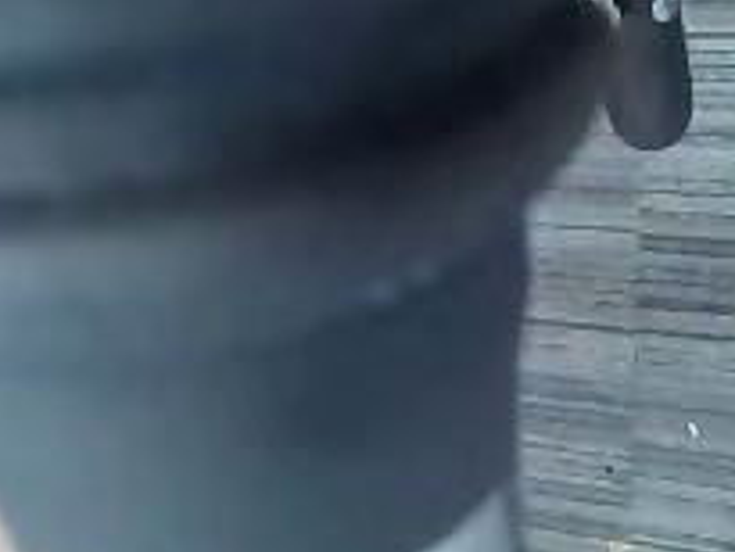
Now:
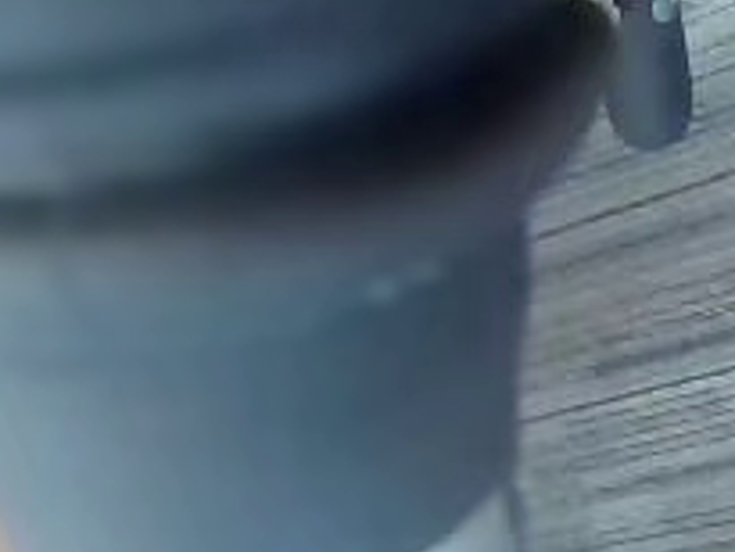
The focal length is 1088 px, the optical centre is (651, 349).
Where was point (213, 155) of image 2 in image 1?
on the gripper
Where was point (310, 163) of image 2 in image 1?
on the gripper
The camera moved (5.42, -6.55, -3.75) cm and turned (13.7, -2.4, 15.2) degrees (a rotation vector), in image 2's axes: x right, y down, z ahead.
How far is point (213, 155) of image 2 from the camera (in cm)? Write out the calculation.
Match in image 1: it moves with the camera, so can't triangulate
Estimated depth ~ 5.0 cm
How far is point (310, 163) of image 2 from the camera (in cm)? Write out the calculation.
Match in image 1: it moves with the camera, so can't triangulate
Estimated depth ~ 5.1 cm
